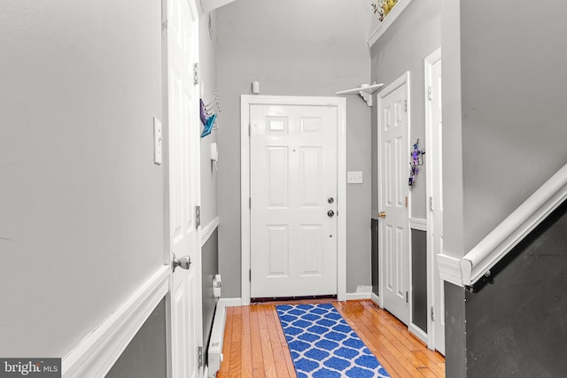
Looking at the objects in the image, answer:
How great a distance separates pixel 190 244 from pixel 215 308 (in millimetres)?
1574

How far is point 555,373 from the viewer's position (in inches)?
49.1

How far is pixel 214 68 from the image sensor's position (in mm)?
3396

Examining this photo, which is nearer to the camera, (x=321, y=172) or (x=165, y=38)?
(x=165, y=38)

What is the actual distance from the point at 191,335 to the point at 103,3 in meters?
1.51

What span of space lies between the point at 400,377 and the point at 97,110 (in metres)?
2.25

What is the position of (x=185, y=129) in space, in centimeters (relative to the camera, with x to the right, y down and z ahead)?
(-44, -27, 159)

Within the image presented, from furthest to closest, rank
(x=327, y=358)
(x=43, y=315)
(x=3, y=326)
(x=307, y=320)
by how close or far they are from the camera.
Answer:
(x=307, y=320), (x=327, y=358), (x=43, y=315), (x=3, y=326)

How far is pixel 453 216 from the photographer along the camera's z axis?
4.24 feet

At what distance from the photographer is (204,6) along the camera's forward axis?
223 cm

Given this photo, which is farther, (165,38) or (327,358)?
(327,358)

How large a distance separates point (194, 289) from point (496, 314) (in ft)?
4.36

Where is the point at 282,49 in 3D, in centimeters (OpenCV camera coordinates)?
(-1, -146, 367)

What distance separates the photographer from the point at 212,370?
2105 millimetres

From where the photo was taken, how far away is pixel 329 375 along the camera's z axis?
2.16 m

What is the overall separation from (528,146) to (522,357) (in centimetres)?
75

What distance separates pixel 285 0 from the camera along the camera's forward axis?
3678mm

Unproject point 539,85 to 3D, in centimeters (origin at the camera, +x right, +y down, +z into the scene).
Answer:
(93, -38, 128)

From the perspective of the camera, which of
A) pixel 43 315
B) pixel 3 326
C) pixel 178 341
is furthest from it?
pixel 178 341

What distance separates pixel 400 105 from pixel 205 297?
2.21 metres

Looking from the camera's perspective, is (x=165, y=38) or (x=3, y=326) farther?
(x=165, y=38)

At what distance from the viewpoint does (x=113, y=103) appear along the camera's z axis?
0.66 metres

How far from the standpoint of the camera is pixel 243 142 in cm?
360
